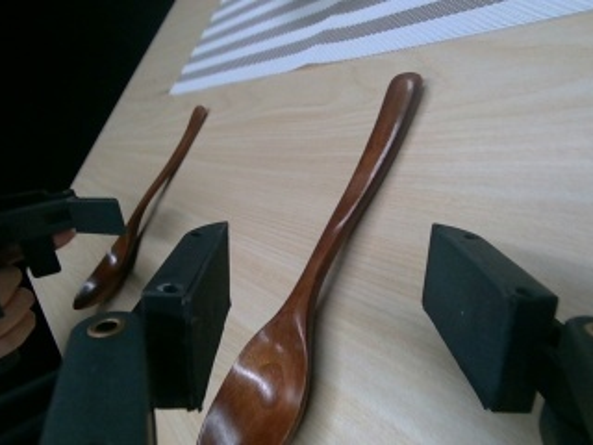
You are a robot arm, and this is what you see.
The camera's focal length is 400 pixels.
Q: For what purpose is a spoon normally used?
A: A spoon is normally used for eating, stirring or serving food.
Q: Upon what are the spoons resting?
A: The spoons are resting on a table with a light wood-grain surface.
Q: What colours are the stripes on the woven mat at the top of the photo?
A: White and grey
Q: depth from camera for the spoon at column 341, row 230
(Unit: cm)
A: 16.2
